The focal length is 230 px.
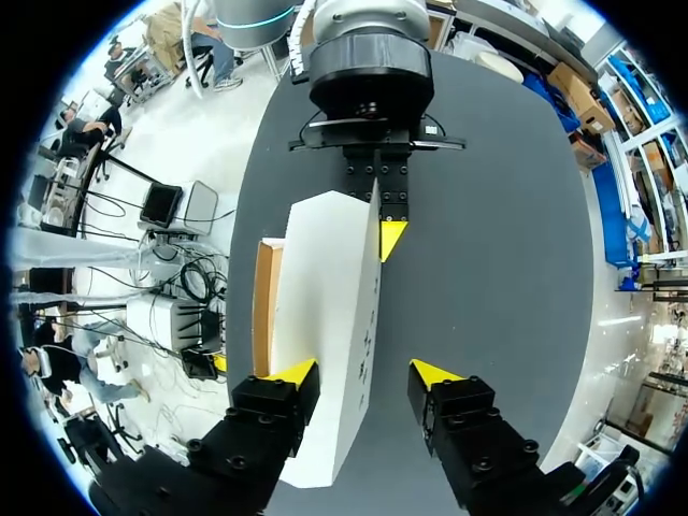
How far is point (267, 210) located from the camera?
292 mm

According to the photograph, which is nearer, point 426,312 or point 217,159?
point 426,312

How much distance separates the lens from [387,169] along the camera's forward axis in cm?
15.3

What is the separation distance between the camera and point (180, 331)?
0.761m

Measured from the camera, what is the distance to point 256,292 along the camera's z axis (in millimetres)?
258

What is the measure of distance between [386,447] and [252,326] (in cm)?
27.7

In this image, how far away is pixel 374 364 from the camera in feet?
0.928

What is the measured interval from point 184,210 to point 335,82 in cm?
100.6

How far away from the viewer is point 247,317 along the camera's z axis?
0.285m

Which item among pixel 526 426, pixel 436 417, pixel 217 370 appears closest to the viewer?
pixel 436 417

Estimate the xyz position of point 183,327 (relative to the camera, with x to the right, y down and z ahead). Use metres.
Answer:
(-0.811, 0.237, 0.784)

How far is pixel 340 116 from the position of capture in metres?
0.129

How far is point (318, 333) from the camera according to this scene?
133 millimetres

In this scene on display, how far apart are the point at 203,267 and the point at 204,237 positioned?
0.498 feet

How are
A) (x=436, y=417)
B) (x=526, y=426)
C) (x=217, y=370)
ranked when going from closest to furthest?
(x=436, y=417) < (x=526, y=426) < (x=217, y=370)

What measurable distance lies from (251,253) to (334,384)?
0.763ft

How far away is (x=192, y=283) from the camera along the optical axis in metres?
0.911

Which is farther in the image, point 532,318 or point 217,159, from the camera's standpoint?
point 217,159

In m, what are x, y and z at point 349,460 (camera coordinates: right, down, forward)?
(-0.017, 0.301, 0.277)

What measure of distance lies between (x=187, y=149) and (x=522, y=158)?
1.838 metres

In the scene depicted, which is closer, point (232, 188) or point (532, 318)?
point (532, 318)

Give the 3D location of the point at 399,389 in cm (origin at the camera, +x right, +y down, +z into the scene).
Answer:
(5.4, 15.9, 28.4)

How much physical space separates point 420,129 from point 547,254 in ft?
1.093
